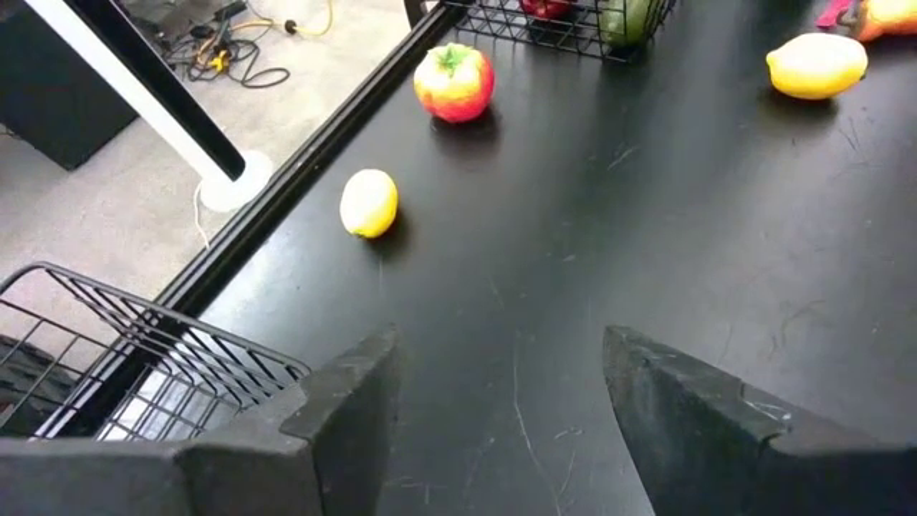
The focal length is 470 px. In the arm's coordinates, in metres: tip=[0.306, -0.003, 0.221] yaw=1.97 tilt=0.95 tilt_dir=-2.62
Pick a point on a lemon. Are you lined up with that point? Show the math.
Lemon: pixel (820, 62)
Spot straight below the gripper: (542, 486)
Error right in the picture: about 0.265 m
Error up in the picture: about 0.310 m
Picture right, in the arm's axes = (cos(yaw), sin(yaw)) = (cos(1.97), sin(1.97)) = (-0.389, 0.921)
Picture up, in the arm's axes = (-sin(yaw), cos(yaw)) = (-0.921, -0.389)
Move = error right * picture right + error up * picture up = 0.265 * (-0.389, 0.921) + 0.310 * (-0.921, -0.389) = (-0.389, 0.123) m
Goal = tip + move = (0.306, -0.003) + (-0.389, 0.123) = (-0.083, 0.120) m
Distance to move = sqrt((-0.389)^2 + 0.123^2) = 0.408 m
Lined up (within 0.02 m)? 0.408 >= 0.02, so no
